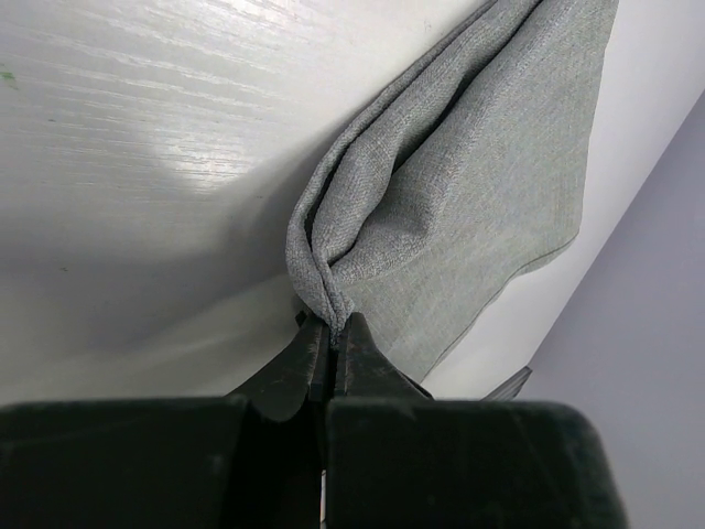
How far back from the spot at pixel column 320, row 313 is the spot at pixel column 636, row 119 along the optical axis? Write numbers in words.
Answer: Two hundred fifty-seven millimetres.
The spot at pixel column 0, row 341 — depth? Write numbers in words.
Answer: One hundred two millimetres.
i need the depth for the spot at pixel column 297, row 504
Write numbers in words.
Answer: Seventy-four millimetres.
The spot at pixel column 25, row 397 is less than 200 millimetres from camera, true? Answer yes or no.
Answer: Yes.
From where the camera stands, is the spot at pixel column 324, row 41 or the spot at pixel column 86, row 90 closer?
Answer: The spot at pixel column 86, row 90.
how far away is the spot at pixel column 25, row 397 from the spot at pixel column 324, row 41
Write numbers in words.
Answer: One hundred twenty-seven millimetres.
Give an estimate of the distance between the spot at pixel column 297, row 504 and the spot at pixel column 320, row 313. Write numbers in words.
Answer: Sixty-nine millimetres.
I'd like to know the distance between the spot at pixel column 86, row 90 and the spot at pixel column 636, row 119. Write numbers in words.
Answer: Four hundred fifty-two millimetres.
